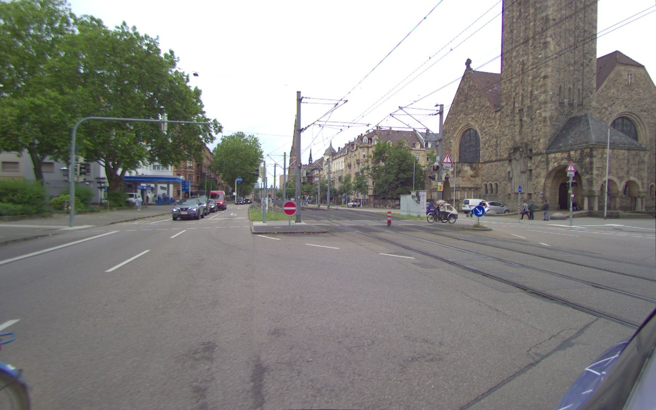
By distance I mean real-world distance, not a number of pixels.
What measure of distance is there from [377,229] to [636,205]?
34.6 m

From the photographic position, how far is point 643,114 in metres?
42.7

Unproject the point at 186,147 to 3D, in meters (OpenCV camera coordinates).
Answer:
(-17.51, -6.51, 43.14)

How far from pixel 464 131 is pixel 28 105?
52.9 m

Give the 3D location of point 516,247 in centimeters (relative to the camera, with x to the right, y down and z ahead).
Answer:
(593, 137, 1045)

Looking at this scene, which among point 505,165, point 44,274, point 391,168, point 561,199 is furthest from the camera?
point 391,168

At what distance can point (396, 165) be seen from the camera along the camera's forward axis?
6033 centimetres

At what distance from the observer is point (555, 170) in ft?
121

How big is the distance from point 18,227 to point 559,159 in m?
44.7

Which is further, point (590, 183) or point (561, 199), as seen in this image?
point (561, 199)

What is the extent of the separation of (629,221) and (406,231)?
23.6 meters

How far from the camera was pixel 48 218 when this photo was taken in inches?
842

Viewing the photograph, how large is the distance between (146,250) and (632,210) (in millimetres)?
43978

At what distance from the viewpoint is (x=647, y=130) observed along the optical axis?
142 ft

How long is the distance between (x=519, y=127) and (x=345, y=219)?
30714 mm

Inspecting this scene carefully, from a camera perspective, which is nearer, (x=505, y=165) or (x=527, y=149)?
(x=527, y=149)

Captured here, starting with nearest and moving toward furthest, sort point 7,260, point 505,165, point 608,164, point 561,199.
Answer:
point 7,260, point 608,164, point 561,199, point 505,165

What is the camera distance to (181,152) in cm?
4260

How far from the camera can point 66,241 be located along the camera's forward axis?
1234cm

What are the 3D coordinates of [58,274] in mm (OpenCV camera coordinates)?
(-5546, 1474, 7103)

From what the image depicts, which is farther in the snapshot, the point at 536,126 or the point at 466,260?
the point at 536,126

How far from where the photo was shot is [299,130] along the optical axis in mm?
19906

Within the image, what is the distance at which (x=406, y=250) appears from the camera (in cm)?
958
